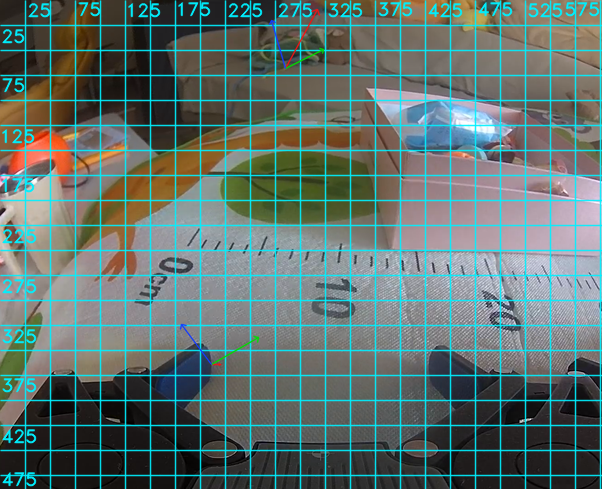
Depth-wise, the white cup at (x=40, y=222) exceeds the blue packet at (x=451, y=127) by 7.6 centimeters.
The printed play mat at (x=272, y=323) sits 17.2 centimeters from the camera.
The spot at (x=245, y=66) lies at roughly 147.1 centimeters from the camera.
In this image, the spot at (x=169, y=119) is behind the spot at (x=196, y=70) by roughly 27.1 centimeters.
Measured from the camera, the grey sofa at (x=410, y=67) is 126.9 centimeters away.
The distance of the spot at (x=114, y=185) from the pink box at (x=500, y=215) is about 54.2 centimeters.
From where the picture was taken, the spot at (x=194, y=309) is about 17.8 centimeters away.
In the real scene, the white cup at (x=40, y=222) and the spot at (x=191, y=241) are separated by 27.0 centimeters, point to point.
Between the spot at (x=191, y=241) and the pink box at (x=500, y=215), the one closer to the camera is the pink box at (x=500, y=215).
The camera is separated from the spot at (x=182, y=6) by 162.9 centimeters.
